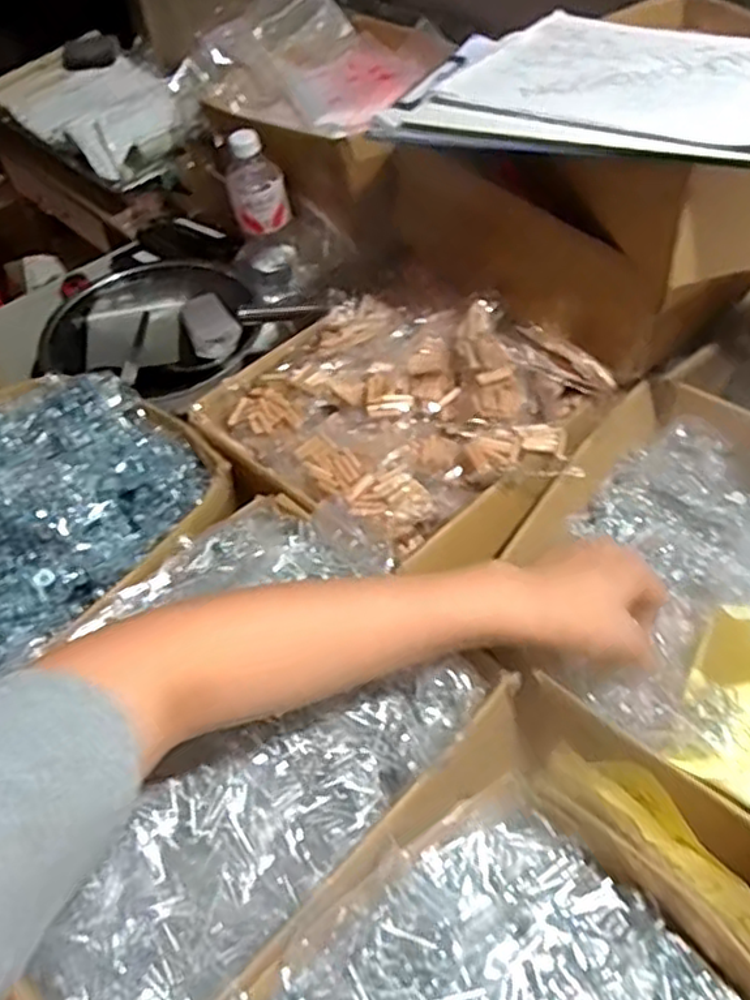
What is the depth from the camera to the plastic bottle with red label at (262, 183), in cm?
91.0
